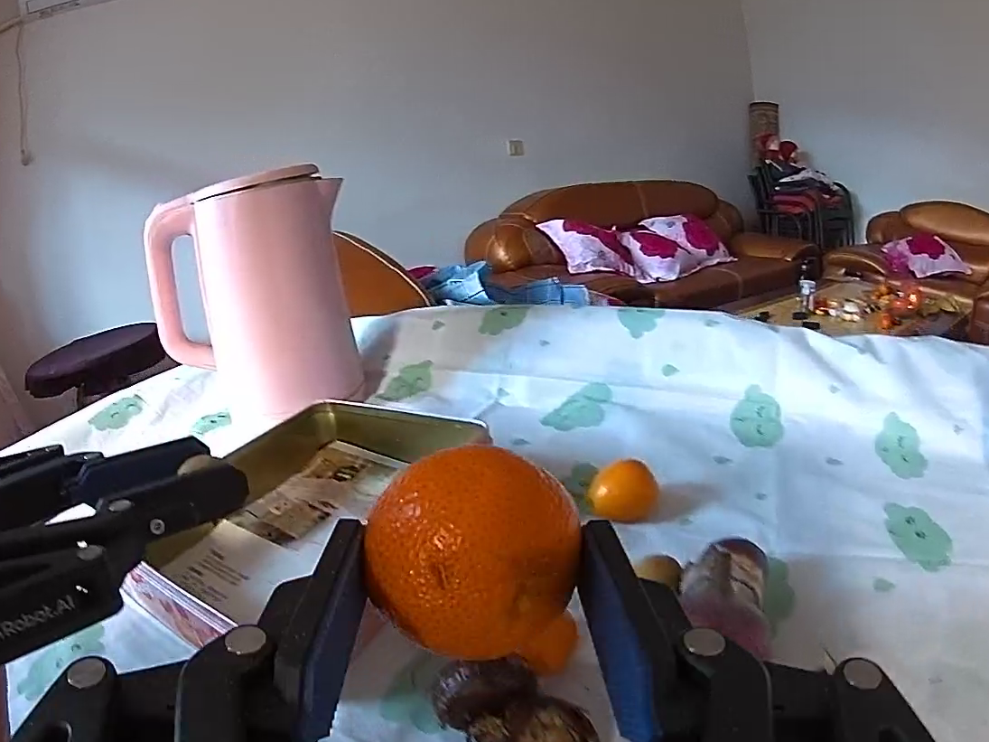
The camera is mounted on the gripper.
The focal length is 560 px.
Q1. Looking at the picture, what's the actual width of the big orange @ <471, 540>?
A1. Roughly 4.3 centimeters.

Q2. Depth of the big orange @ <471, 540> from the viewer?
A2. Roughly 9.9 centimeters.

